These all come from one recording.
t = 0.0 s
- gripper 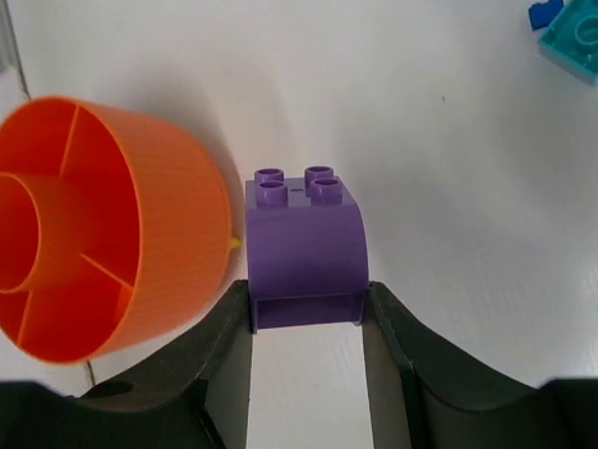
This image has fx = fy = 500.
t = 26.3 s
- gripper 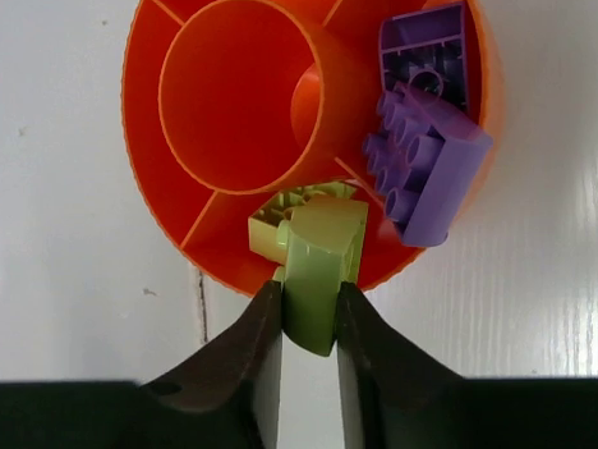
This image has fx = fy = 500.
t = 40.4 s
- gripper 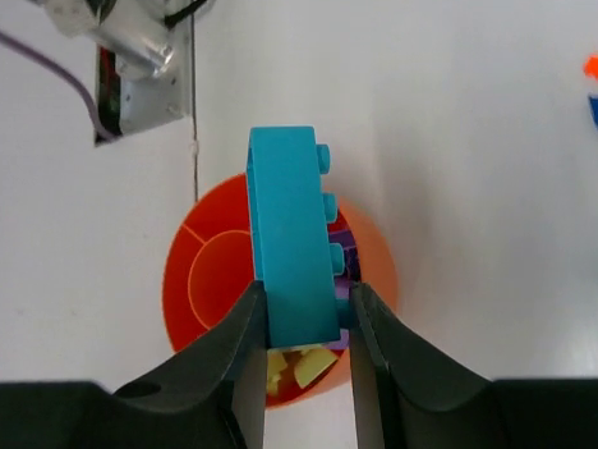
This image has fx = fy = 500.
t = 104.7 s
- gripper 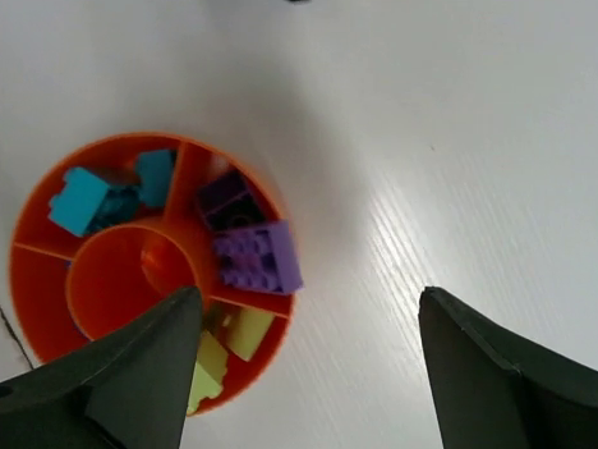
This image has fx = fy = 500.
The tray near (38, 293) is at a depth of twenty-eight centimetres.
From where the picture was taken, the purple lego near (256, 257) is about twenty-four centimetres away.
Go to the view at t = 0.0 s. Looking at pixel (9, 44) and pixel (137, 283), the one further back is pixel (9, 44).
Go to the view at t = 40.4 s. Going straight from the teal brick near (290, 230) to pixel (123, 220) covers forty centimetres.
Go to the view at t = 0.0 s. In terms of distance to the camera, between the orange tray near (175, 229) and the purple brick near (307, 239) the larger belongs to the orange tray.
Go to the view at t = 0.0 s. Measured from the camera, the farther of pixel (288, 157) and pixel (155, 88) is pixel (155, 88).
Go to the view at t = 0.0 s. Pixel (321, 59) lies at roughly thirty centimetres from the camera.
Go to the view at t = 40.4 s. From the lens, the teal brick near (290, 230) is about fourteen centimetres away.
